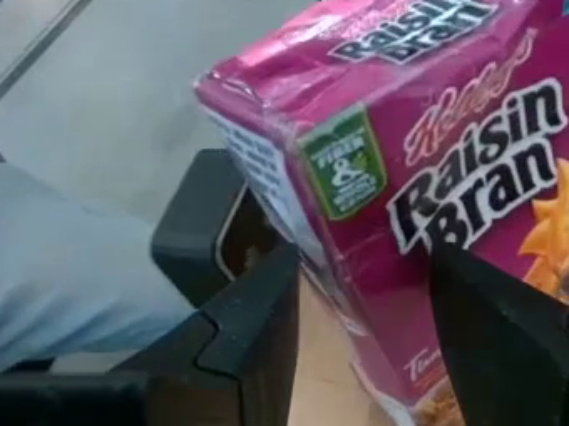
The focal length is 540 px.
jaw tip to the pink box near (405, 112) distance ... 3.4 cm.
